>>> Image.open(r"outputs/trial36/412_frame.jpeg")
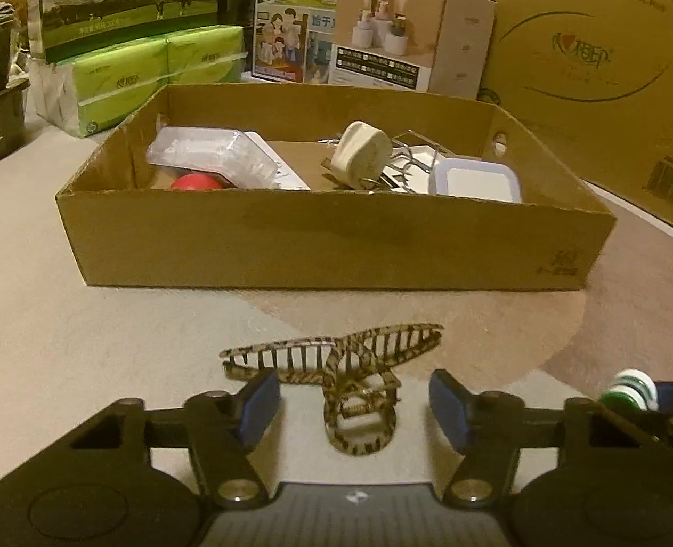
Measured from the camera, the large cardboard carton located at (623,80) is 31.8 cm away.
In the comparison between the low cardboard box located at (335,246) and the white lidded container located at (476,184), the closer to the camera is the low cardboard box.
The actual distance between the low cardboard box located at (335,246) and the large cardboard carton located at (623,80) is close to 39.4 cm.
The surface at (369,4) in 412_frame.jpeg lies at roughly 33.6 cm from the camera.
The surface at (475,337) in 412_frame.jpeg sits 20.8 cm from the camera.
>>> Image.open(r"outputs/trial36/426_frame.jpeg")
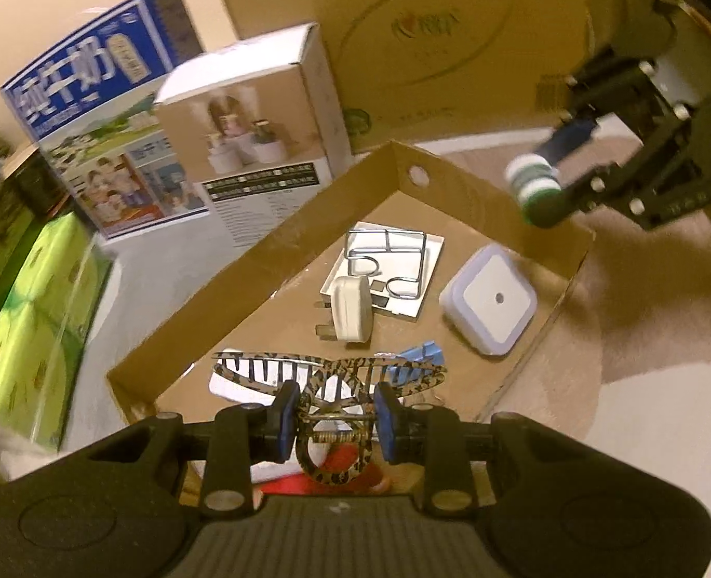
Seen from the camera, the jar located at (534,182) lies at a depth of 19.4 cm.
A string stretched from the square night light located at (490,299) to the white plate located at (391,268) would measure 10.5 cm.
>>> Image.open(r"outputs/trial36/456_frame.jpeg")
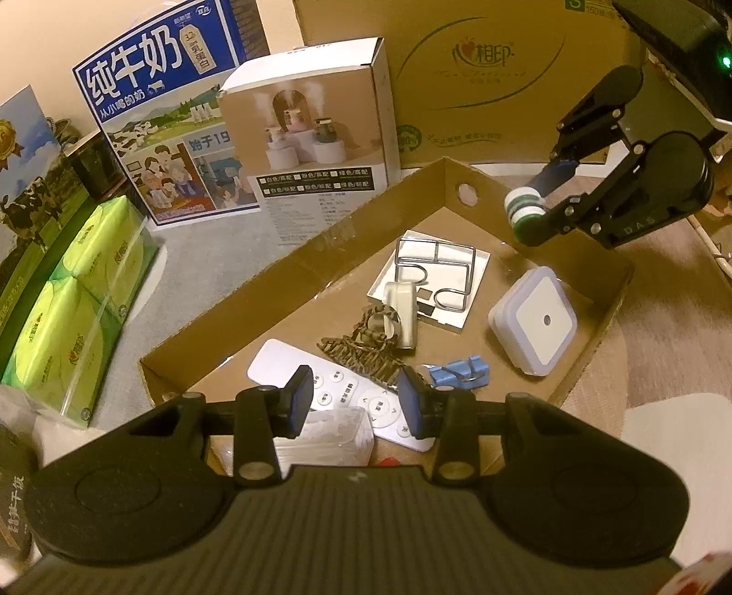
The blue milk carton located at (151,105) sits 29.2 cm from the camera.
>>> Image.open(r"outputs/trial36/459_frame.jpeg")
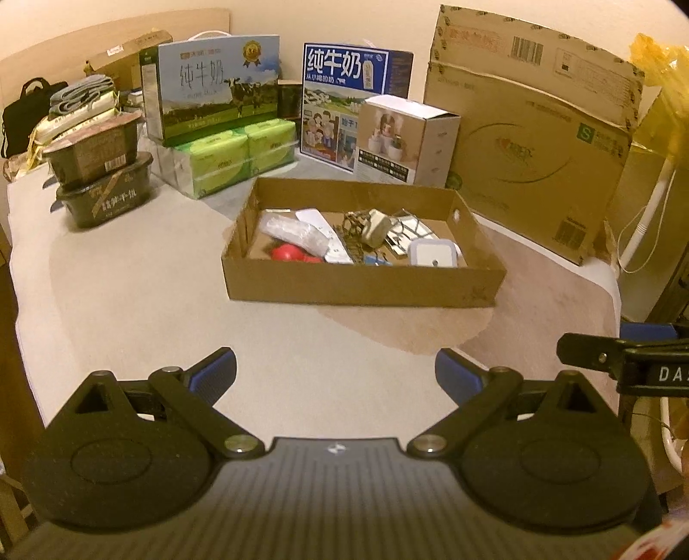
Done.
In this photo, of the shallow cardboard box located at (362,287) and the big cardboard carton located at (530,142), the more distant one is the big cardboard carton.
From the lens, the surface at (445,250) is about 39.1 cm away.
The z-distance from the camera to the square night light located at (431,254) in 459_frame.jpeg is 38.8 cm.
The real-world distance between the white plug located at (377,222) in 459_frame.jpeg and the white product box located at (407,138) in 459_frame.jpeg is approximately 15.3 cm.
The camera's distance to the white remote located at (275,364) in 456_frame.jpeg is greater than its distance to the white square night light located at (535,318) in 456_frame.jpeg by 3.6 cm.
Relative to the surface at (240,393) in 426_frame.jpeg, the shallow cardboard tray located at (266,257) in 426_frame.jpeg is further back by 4.9 cm.
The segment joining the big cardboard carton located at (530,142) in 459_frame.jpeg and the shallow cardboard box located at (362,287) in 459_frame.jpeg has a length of 39.6 cm.
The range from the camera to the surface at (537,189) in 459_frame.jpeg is 47.6 cm.
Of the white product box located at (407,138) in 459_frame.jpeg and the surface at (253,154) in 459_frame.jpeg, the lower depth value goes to the white product box located at (407,138) in 459_frame.jpeg.
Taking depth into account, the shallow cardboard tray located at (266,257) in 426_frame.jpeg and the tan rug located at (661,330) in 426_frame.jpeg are 34.6 cm apart.
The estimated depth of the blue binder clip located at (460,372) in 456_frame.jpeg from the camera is 22.6 cm.
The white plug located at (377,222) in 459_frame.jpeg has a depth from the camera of 43.6 cm.
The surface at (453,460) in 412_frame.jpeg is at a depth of 15.2 cm.
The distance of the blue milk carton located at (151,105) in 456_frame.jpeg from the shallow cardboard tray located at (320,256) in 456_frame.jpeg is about 27.1 cm.
